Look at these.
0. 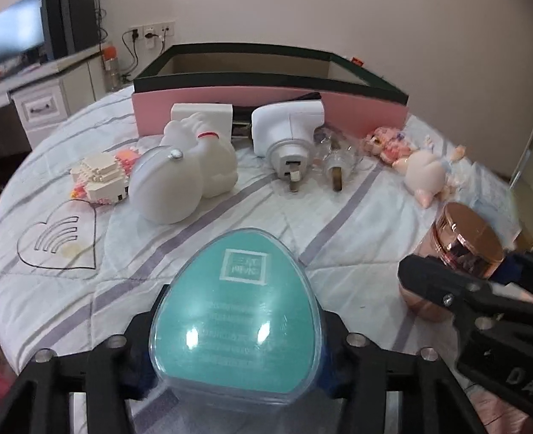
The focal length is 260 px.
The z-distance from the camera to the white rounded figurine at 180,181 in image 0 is 12.8 cm.
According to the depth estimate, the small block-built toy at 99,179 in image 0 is 14.0 cm from the camera.
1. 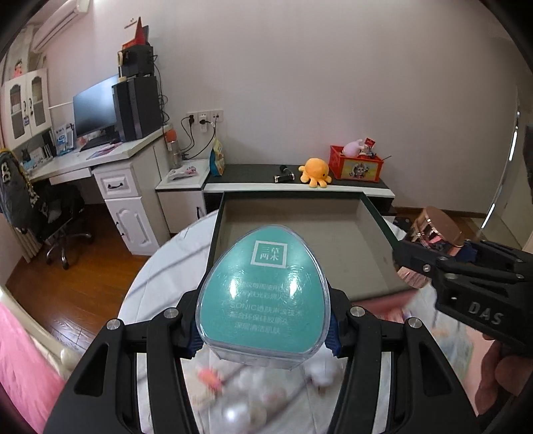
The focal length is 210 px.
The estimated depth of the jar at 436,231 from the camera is 10.2 cm.
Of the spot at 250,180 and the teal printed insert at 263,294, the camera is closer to the teal printed insert at 263,294.
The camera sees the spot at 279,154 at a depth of 135.4 cm.
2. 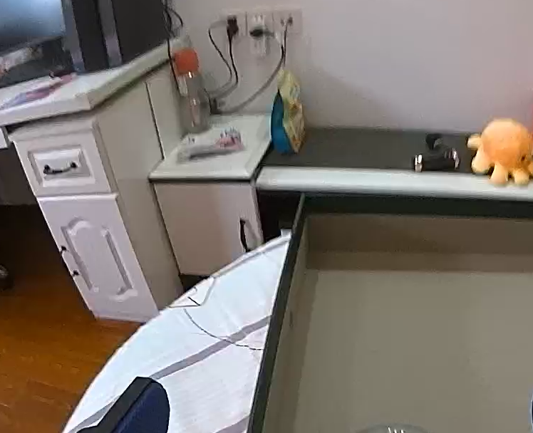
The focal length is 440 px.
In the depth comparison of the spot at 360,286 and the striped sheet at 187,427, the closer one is the striped sheet at 187,427.
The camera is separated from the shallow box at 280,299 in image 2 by 25.7 cm.
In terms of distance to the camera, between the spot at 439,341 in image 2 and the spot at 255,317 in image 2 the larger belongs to the spot at 255,317 in image 2.
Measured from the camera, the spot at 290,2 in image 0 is 102.9 cm away.
